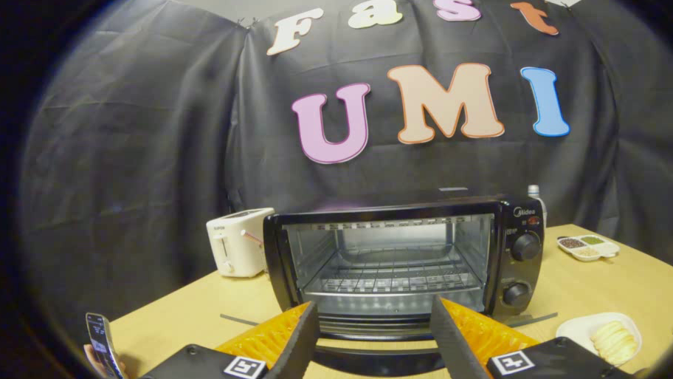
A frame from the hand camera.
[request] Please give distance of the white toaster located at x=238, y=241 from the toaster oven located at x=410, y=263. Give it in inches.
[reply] 15.1 inches.
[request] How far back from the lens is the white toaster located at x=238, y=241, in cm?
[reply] 52.1 centimeters.
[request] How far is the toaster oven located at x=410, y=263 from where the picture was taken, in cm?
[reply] 43.1 centimeters.
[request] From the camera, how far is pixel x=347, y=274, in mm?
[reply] 411 millimeters.
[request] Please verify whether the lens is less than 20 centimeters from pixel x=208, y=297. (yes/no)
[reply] No.
